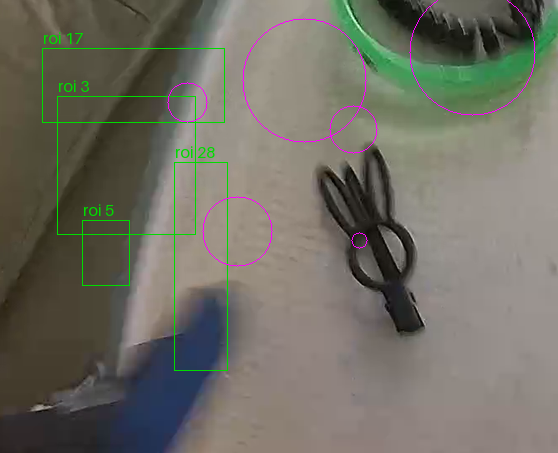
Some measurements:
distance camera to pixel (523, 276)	13.4 cm
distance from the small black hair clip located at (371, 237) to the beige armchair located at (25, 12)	34.6 cm
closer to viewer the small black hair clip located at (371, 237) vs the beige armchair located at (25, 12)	The small black hair clip
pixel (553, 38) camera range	12.7 cm
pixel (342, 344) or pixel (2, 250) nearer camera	Pixel (342, 344)
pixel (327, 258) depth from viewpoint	15.4 cm
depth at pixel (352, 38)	14.3 cm
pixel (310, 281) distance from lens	15.5 cm
